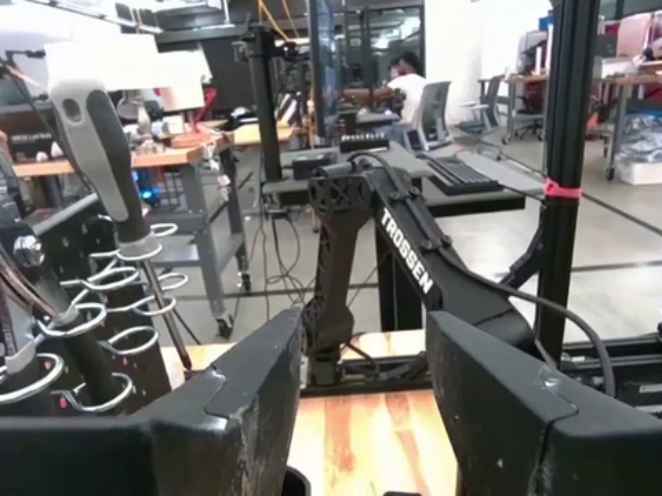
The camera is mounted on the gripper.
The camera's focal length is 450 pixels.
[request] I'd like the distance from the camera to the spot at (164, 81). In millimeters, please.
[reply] 1997
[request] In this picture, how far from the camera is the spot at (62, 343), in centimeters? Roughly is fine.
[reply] 18
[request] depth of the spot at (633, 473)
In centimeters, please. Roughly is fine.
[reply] 5
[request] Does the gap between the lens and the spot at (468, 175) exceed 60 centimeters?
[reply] Yes
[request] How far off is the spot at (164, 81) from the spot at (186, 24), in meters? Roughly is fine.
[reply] 4.08
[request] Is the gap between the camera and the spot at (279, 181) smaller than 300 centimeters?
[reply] Yes
